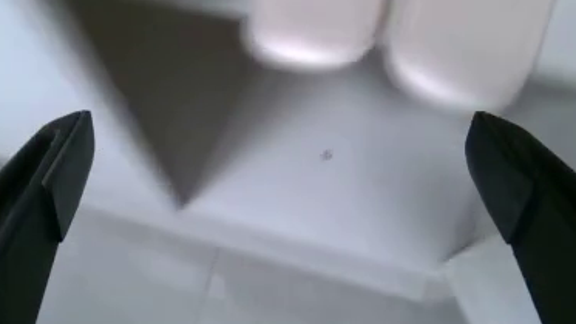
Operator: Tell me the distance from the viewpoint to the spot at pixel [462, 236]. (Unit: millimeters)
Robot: I'd estimate 469 millimeters.
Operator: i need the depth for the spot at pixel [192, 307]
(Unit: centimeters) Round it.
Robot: Roughly 60 centimeters from the viewpoint.
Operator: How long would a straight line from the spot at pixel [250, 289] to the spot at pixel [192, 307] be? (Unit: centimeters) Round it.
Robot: It's about 7 centimeters.
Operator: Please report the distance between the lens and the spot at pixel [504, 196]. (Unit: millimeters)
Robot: The spot at pixel [504, 196] sits about 116 millimeters away.
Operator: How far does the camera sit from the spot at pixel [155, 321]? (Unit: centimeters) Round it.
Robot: Roughly 59 centimeters.
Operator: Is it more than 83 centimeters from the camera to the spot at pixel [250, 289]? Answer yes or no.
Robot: no
